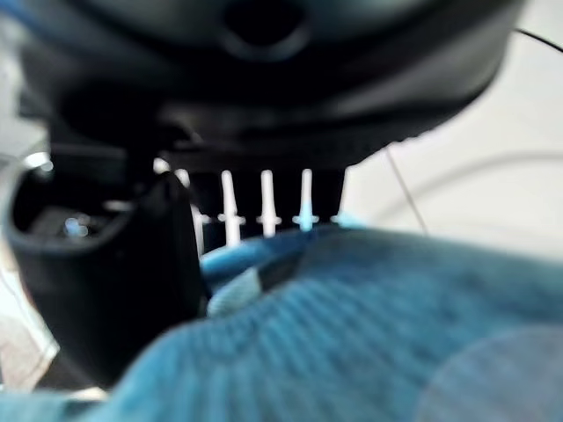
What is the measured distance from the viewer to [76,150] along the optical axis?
0.204ft

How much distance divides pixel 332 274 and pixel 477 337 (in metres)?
0.041

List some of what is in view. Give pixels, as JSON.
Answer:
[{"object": "cushion", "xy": [369, 334]}]

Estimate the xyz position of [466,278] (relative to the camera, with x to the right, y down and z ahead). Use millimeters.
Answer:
(56, 17, 79)

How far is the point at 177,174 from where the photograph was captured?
0.078 metres

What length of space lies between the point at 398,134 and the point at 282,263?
0.050 m

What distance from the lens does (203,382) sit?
0.060 metres

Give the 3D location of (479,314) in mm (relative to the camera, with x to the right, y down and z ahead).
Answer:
(55, 26, 73)

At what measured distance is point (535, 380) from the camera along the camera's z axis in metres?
0.064

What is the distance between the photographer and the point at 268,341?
6.1 cm

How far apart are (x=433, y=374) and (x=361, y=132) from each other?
62 millimetres

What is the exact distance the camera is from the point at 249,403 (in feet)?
0.189

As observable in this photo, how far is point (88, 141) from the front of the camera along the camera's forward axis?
0.203 feet

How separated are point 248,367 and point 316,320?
1.9 centimetres

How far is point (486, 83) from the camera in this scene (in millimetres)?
61
